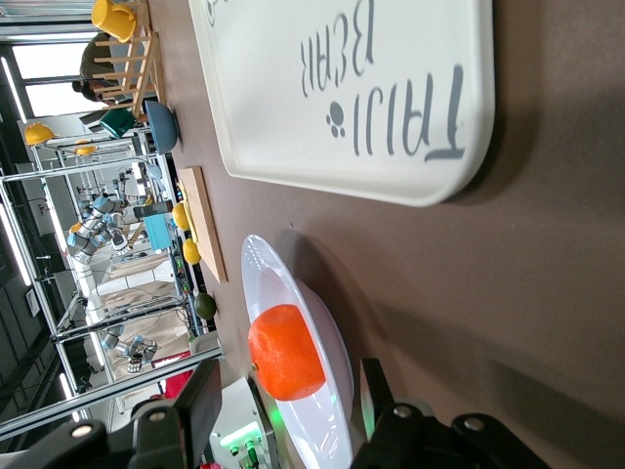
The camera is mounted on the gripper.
Question: what depth is pixel (135, 30) at
Answer in a sentence.
Answer: The estimated depth of pixel (135, 30) from the camera is 896 mm.

Question: what depth is pixel (375, 164) at
Answer in a sentence.
Answer: The estimated depth of pixel (375, 164) from the camera is 181 mm.

Question: what depth is pixel (270, 64) at
Answer in a sentence.
Answer: The estimated depth of pixel (270, 64) from the camera is 268 mm.

Question: what depth is pixel (147, 90) at
Answer in a sentence.
Answer: The estimated depth of pixel (147, 90) from the camera is 1013 mm.

